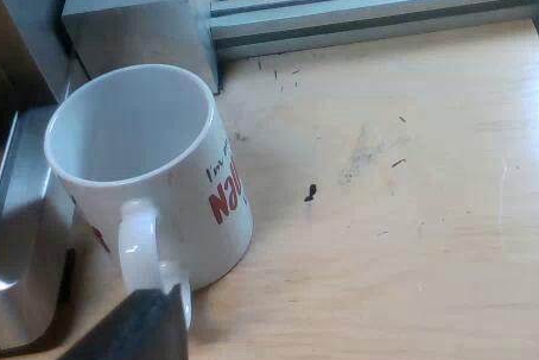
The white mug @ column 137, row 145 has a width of 7.7 cm.
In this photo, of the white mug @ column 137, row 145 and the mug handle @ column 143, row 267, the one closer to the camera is the mug handle.
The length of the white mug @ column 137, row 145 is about 12.1 cm.
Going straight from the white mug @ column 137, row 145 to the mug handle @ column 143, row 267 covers 11.0 cm.
